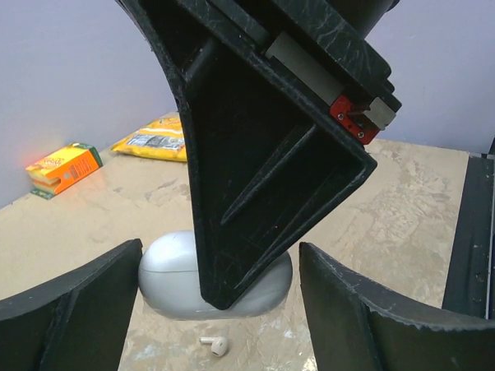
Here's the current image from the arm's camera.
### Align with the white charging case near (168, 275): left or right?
Left

